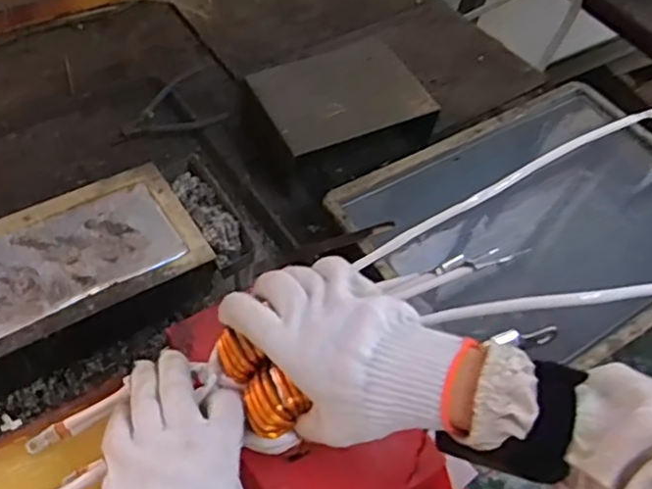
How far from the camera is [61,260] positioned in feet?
1.904

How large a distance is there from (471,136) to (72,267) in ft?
1.636

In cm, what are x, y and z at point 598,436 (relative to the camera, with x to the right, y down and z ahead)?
(14.0, 9.9, 35.9)

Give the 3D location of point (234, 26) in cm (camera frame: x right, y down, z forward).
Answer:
(-14.5, -34.5, 99.5)

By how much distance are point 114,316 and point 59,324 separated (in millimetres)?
49

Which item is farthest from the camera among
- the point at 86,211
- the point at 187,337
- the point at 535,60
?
the point at 535,60

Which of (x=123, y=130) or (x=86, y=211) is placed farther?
(x=123, y=130)

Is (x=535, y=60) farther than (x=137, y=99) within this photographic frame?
Yes

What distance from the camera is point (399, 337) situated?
0.395 metres

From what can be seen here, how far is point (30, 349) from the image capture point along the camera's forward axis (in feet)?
1.760

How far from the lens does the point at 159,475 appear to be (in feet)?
1.283

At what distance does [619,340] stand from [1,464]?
57.0cm

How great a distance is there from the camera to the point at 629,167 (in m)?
0.899

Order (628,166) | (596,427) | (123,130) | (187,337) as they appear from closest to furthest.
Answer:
(596,427) < (187,337) < (123,130) < (628,166)

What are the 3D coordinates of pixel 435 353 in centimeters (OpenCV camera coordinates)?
(6.2, 6.2, 38.5)

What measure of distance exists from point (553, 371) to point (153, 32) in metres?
0.792

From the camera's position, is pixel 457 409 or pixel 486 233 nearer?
pixel 457 409

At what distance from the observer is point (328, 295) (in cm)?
42.4

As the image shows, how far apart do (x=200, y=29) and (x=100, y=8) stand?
0.523ft

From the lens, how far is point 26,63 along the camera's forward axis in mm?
861

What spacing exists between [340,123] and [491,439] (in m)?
0.490

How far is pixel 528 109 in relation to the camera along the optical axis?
2.857 ft

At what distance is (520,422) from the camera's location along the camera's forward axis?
1.180ft
